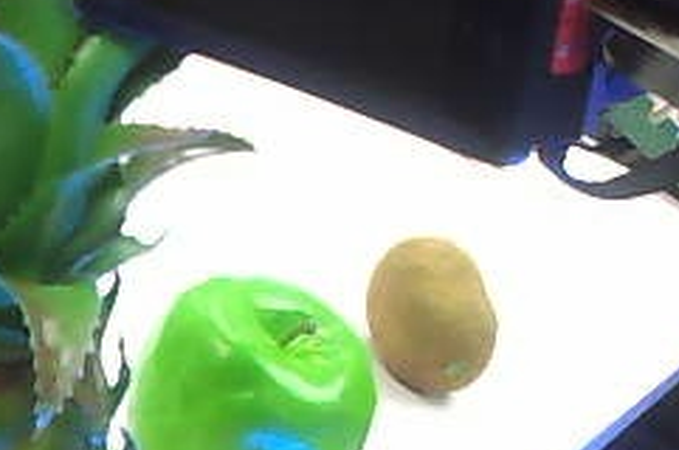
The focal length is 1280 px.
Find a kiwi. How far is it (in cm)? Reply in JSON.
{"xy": [435, 322], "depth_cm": 53.3}
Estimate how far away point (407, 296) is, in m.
0.54
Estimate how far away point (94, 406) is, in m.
0.24
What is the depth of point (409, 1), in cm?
22.3
